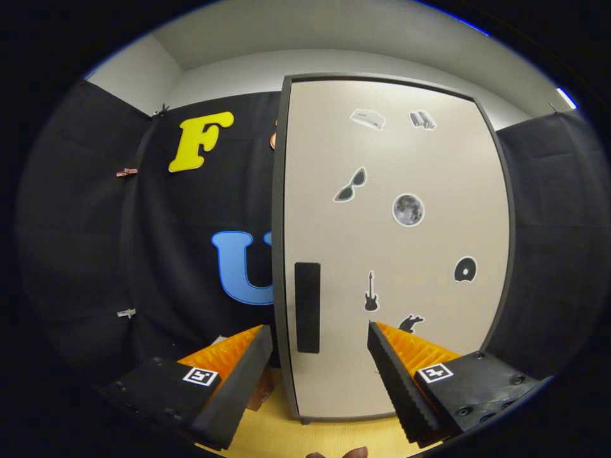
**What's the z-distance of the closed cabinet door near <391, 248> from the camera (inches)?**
9.8

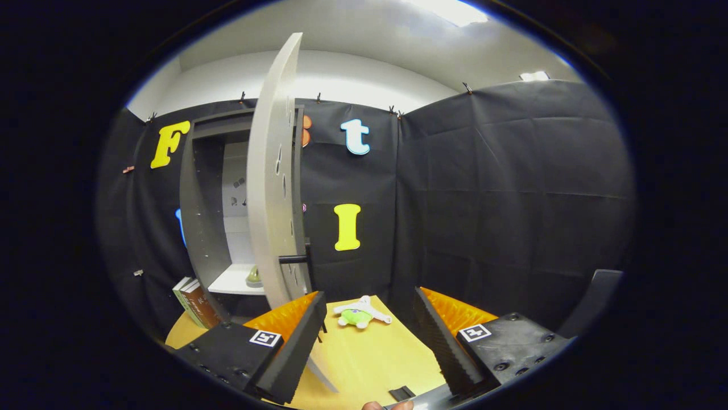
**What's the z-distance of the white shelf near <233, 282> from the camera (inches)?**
18.8

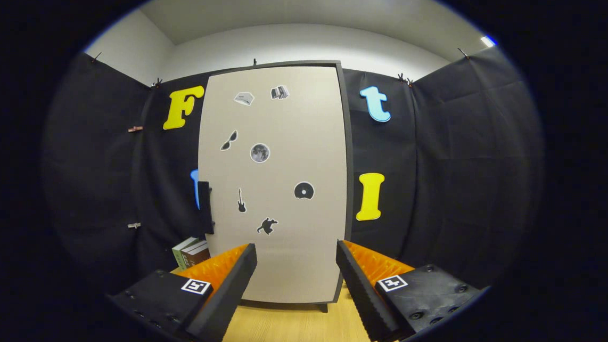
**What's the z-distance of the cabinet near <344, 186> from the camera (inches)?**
15.4

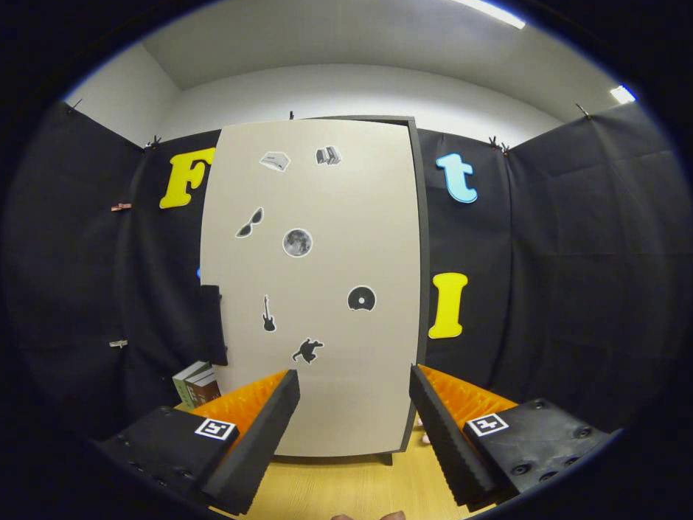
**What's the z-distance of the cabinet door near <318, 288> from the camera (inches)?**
15.0

